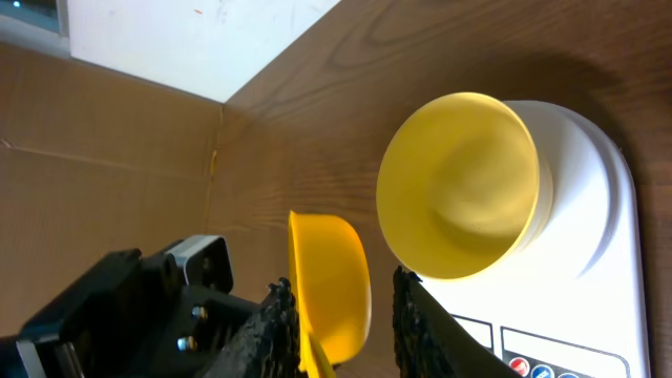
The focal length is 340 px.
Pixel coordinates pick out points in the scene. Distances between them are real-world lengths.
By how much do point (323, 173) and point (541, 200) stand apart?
1.082ft

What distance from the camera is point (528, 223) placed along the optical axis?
169mm

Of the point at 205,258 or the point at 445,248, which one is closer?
the point at 205,258

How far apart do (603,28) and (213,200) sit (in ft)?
2.68

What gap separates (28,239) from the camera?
2.251ft

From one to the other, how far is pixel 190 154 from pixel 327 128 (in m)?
0.54

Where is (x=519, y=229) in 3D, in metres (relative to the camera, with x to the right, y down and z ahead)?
(0.117, 0.027, 0.214)

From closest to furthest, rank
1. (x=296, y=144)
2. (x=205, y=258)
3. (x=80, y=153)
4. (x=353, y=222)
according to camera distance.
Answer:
(x=205, y=258), (x=353, y=222), (x=296, y=144), (x=80, y=153)

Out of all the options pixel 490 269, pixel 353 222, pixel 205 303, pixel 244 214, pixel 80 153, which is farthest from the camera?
pixel 80 153

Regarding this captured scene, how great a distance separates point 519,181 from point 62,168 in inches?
34.23

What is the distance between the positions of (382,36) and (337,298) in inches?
14.93

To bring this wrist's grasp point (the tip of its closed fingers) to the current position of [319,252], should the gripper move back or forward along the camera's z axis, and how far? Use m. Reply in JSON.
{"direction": "forward", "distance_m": 0.041}

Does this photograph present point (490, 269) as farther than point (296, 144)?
No

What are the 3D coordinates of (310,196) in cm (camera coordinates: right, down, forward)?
(-3.3, 1.4, 50.0)

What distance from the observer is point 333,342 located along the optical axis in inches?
4.96

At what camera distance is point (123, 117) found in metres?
0.81

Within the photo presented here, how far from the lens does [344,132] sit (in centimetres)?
45.7

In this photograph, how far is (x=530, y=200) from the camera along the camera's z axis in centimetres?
21.2

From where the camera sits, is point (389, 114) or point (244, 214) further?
point (244, 214)

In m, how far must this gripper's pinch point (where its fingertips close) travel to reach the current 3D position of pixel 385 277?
0.27

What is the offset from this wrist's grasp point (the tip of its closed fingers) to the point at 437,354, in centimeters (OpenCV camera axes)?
(1.8, -0.6, -3.6)

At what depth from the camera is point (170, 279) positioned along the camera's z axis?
0.534ft

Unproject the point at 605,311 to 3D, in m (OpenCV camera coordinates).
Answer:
(0.152, 0.069, 0.188)

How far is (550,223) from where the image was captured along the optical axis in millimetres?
202

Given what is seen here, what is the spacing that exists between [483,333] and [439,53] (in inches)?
10.35

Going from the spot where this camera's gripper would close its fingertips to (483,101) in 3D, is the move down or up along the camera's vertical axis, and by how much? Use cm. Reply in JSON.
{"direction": "up", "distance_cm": 8.6}

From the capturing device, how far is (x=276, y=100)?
65.5cm
